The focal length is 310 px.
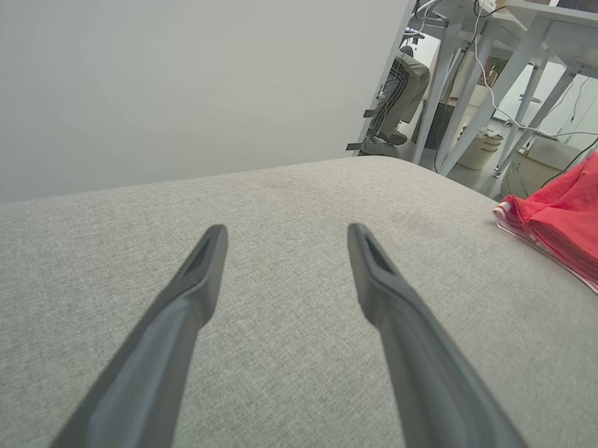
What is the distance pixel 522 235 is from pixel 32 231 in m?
0.50

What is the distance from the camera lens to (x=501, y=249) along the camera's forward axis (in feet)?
1.16

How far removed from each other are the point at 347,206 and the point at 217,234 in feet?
0.84

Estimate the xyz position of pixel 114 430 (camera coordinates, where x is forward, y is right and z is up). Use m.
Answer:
(0.049, -0.031, -0.035)

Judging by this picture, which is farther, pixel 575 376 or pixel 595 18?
pixel 595 18

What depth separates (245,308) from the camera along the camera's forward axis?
7.02 inches

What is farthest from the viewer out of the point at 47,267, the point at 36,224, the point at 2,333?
the point at 36,224

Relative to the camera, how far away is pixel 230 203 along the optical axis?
0.932 feet

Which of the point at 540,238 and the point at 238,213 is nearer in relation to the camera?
the point at 238,213

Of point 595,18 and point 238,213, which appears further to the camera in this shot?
point 595,18

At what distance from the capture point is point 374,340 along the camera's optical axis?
18.7cm

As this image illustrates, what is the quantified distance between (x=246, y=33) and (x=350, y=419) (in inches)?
21.36

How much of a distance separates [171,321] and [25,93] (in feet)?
1.49

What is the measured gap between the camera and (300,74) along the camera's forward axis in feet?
2.00

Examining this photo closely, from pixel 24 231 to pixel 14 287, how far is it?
0.06m

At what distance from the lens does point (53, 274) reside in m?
0.16

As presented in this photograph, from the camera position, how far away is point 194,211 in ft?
0.84

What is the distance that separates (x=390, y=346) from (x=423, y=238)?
0.27 meters

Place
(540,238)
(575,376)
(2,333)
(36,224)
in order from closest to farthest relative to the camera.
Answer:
1. (2,333)
2. (36,224)
3. (575,376)
4. (540,238)

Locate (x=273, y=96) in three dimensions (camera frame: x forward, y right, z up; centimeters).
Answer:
(59.4, -5.1, 25.4)

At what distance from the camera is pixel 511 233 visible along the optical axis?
40.5 centimetres

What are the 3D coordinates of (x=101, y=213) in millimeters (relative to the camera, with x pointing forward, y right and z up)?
(225, -155, 9)

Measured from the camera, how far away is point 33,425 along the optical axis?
0.10m
